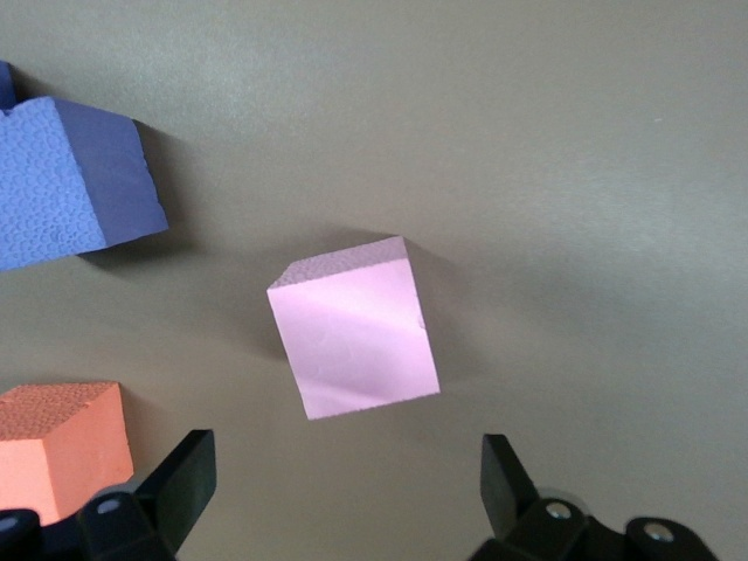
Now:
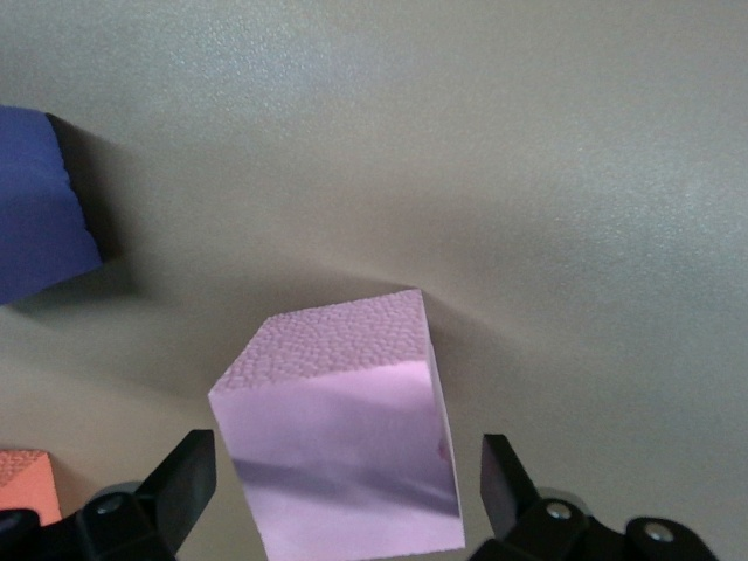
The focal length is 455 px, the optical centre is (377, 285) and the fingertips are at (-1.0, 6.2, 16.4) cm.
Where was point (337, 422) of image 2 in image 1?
[351, 305]
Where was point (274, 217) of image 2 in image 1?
[296, 188]
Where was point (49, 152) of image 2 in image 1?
[135, 146]
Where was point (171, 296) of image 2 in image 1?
[220, 250]
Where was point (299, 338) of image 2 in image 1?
[320, 264]
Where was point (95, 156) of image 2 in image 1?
[166, 148]
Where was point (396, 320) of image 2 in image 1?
[386, 248]
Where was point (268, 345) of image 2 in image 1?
[298, 270]
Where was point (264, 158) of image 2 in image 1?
[289, 146]
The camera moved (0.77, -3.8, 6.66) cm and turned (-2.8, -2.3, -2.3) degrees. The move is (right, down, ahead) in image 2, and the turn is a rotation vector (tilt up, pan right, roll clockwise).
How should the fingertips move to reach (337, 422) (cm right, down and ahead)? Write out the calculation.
Match in image 1: (351, 305)
Lens distortion: small
With the camera's turn undone = (351, 305) rotated by (2.8, 2.3, 2.3) degrees = (369, 282)
Parallax in y = 282 − 422 = -140 px
Pixels from centre = 282 − 285 = -3 px
Depth = (focal length × move down − pixels from centre × move ahead) ÷ parallax = (455 × (-3.8) − (-3) × 6.66) ÷ (-140) = (-1729 − (-19.98)) ÷ (-140) = -1709.02 ÷ (-140) = 12.2 cm
Right of the camera = (x − centre x) × depth ÷ focal length = (337 − 377) × 12.2 ÷ 455 = -1.1 cm
Down from the camera = (y − centre y) × depth ÷ focal length = (422 − 285) × 12.2 ÷ 455 = 3.7 cm
Offset = (right, down, depth) − fingertips = (-1.1, 3.7, 12.2) − (-1.0, 6.2, 16.4) = (-0.1, -2.5, -4.2) cm
Would closing now pinch that exact spot? no
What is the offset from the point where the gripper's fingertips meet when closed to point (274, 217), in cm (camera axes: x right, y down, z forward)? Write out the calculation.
Match in image 1: (296, 188)
Lens distortion: small
With the camera's turn undone = (296, 188) rotated by (2.8, 2.3, 2.3) degrees = (318, 162)
Parallax in y = 162 − 217 = -55 px
Pixels from centre = 162 − 285 = -123 px
Depth = (focal length × move down − pixels from centre × move ahead) ÷ parallax = (455 × (-3.8) − (-123) × 6.66) ÷ (-55) = (-1729 − (-819.18)) ÷ (-55) = -909.82 ÷ (-55) = 16.5 cm
Right of the camera = (x − centre x) × depth ÷ focal length = (274 − 377) × 16.5 ÷ 455 = -3.7 cm
Down from the camera = (y − centre y) × depth ÷ focal length = (217 − 285) × 16.5 ÷ 455 = -2.5 cm
Offset = (right, down, depth) − fingertips = (-3.7, -2.5, 16.5) − (-1.0, 6.2, 16.4) = (-2.7, -8.7, 0.1) cm
Would closing now pinch that exact spot? no
